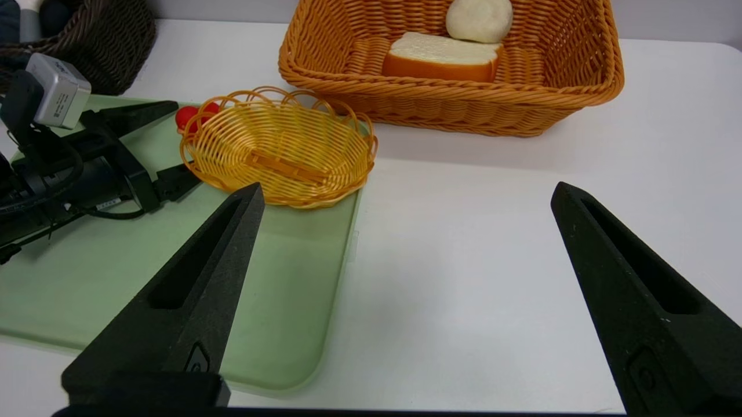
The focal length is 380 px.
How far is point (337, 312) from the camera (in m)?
0.313
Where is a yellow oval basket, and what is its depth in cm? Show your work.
Pixel: (282, 143)
Opposite edges: (183, 130), (373, 161)
Size in the image = √((373 − 183)² + (161 − 130)²) = 193 px
True size ≈ 18.3 cm
Distance from the camera = focal length × true size / size in the image = 380 × 18.3 / 193 = 36.0 cm
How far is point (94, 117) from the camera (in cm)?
34.9
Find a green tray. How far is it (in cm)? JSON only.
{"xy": [76, 275], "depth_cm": 34.4}
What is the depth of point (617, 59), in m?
0.309
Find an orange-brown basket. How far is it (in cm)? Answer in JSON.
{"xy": [560, 71], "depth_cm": 38.5}
